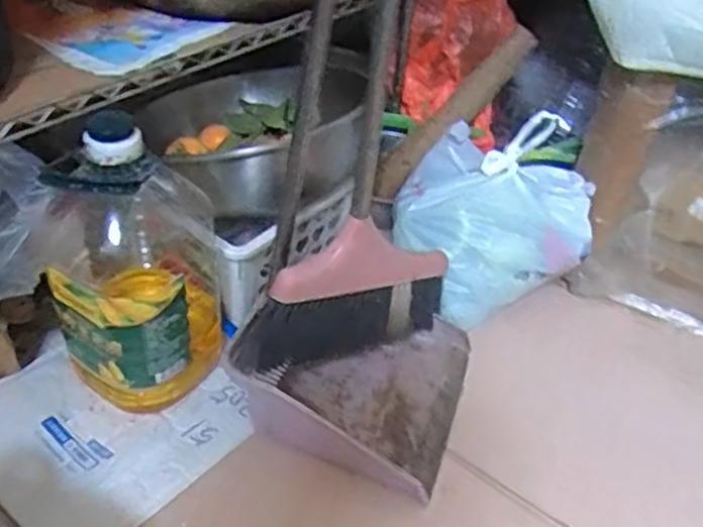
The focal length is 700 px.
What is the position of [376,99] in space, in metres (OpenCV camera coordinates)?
(0.022, -0.145, 0.621)

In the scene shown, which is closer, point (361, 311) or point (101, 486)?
point (101, 486)

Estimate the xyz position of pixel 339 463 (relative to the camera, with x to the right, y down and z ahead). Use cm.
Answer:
(-1.3, 21.7, 75.9)

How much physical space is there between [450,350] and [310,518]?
288 millimetres

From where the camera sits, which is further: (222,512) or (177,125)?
(177,125)

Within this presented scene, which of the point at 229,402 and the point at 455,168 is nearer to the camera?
the point at 229,402

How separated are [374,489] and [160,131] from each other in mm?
509

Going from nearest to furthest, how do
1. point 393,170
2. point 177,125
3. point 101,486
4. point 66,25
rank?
point 101,486 < point 66,25 < point 177,125 < point 393,170

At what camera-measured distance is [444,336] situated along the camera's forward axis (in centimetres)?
90.0

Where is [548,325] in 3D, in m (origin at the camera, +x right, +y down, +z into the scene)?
(0.272, 0.086, 0.967)

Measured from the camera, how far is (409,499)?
73.0 cm

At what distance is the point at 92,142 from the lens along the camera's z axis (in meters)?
0.612

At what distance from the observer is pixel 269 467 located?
74.8 cm

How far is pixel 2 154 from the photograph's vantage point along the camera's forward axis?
642 millimetres

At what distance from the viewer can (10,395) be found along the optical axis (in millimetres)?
792

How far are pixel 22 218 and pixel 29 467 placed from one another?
0.259 metres

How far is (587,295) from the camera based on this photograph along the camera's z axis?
972mm

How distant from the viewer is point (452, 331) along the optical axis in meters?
0.896

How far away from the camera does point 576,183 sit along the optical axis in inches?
34.29

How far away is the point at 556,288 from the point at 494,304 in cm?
12.6

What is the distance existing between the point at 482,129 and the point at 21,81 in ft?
2.193

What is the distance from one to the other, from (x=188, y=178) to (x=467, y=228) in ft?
1.122

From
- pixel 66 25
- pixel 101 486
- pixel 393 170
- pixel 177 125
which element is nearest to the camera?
pixel 101 486
